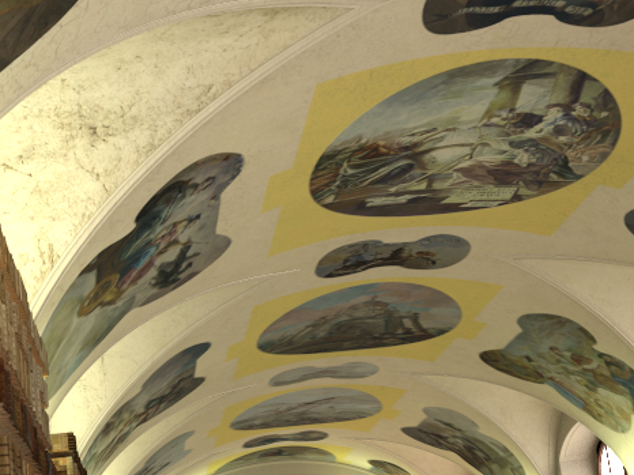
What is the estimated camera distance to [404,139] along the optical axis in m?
14.4

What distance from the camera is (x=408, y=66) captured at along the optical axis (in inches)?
493

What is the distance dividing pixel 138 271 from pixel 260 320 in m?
6.55

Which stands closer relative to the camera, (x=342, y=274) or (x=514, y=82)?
(x=514, y=82)

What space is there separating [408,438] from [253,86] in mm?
21938

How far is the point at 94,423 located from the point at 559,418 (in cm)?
1274

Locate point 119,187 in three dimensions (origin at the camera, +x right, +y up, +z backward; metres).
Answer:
(-1.88, 0.47, -11.57)

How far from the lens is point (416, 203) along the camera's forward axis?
657 inches

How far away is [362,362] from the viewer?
25515mm

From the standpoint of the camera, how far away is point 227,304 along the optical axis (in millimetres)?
18577

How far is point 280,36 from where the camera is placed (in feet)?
36.0

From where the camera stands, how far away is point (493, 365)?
24.3 metres

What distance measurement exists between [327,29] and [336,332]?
12.4 meters

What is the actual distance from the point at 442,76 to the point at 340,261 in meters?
6.09

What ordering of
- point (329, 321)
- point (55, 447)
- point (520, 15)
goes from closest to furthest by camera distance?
point (520, 15) < point (55, 447) < point (329, 321)

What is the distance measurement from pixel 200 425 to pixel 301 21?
17990mm

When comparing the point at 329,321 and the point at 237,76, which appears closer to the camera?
the point at 237,76

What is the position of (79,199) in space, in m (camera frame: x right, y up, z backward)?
(-2.24, 0.35, -11.54)

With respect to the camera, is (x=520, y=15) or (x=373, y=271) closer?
(x=520, y=15)

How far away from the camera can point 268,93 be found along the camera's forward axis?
1182 centimetres

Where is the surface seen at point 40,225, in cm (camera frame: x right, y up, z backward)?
(-262, 11, -1155)

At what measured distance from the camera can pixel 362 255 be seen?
18.5 metres

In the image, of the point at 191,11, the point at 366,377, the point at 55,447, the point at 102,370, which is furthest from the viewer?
the point at 366,377
